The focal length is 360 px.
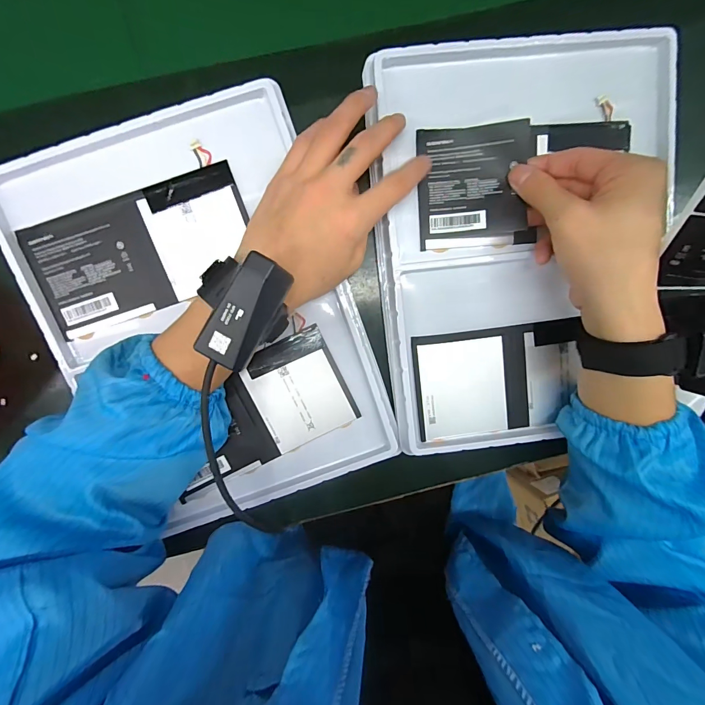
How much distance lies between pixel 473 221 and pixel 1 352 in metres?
0.401

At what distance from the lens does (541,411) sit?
1.062ft

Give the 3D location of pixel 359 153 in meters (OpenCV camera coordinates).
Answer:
(0.005, -0.133, 0.245)

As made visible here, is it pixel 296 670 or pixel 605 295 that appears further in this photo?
pixel 605 295

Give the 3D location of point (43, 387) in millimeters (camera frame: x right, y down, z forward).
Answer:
(-271, 31, 319)

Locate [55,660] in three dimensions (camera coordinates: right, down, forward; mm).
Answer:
(-141, 146, 172)

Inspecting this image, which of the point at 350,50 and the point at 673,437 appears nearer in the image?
the point at 673,437

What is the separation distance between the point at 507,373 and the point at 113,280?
1.106 ft

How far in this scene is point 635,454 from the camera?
0.823 feet

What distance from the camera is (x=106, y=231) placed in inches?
11.36

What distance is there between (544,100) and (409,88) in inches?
4.40

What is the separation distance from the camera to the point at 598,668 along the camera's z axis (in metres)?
0.199

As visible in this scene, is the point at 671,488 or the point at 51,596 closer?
the point at 51,596

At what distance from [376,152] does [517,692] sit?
33.3 cm

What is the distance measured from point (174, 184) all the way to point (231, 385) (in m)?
0.167

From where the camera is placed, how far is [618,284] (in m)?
0.232

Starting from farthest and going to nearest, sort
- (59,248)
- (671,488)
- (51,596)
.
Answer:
(59,248), (671,488), (51,596)

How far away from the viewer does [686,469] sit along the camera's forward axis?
257mm

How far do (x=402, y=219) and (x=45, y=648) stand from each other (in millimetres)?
334

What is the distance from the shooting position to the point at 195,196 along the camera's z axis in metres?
0.290

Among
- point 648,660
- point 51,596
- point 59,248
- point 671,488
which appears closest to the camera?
point 51,596

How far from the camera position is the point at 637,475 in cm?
24.4

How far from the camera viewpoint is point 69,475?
0.771 ft
